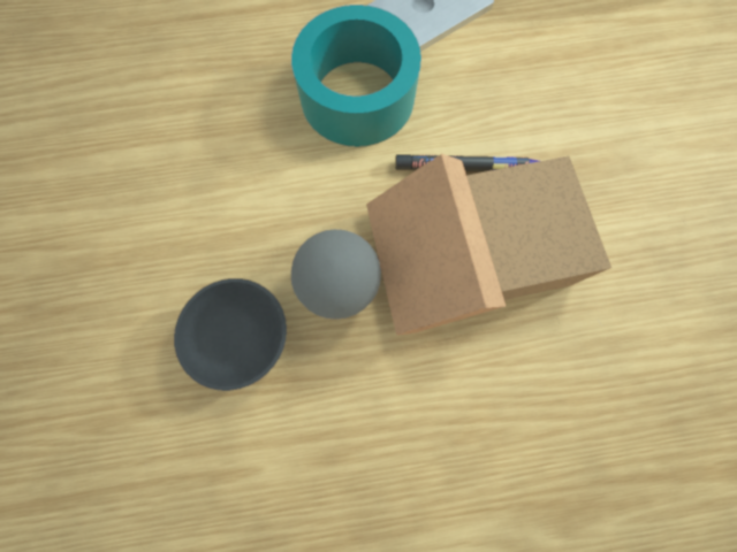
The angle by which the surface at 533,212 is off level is 0 degrees.
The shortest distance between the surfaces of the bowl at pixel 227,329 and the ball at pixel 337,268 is 14 mm.
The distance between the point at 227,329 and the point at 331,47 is 262 mm.
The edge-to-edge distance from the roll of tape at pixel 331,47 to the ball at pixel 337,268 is 96 mm.
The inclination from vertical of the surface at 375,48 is 0 degrees.
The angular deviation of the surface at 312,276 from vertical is 60 degrees.
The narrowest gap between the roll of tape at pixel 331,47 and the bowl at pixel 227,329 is 147 mm.
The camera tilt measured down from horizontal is 76 degrees.
